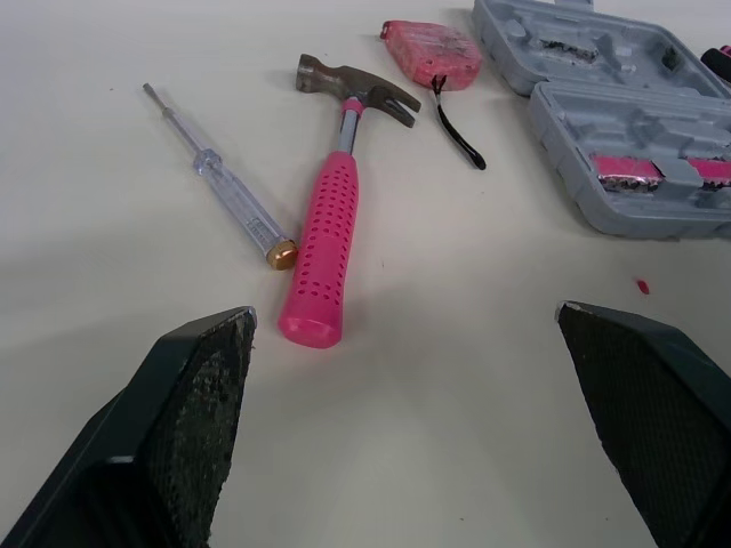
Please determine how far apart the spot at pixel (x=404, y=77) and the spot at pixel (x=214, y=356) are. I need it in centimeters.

25.7 centimeters

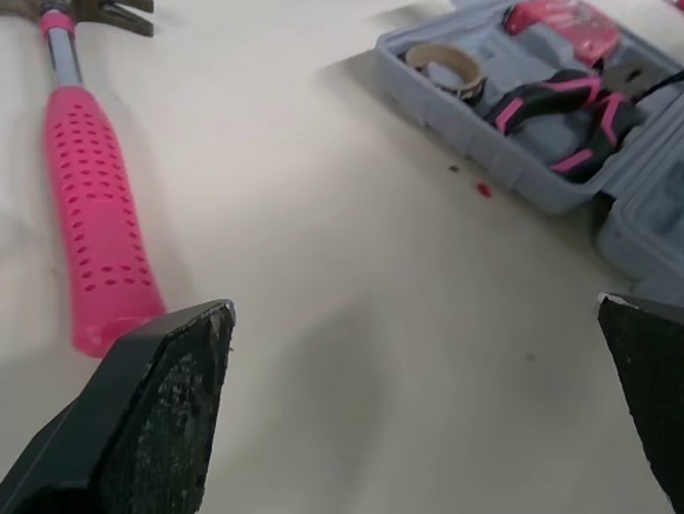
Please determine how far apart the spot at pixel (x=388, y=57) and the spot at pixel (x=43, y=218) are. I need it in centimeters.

15.5 centimeters

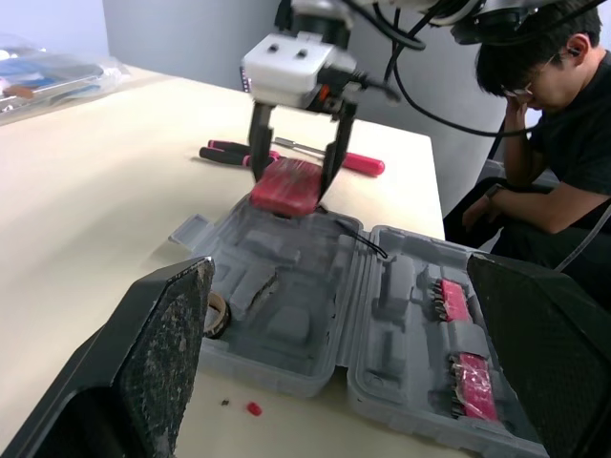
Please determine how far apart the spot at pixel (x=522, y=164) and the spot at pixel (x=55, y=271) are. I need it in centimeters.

98.2 centimeters

